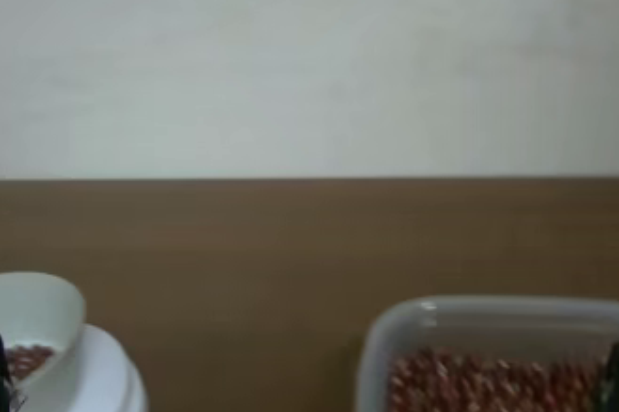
remaining stroke from the gripper tips to the bowl near [25, 303] - 22 cm
the bowl near [25, 303] left-right relation to gripper - left
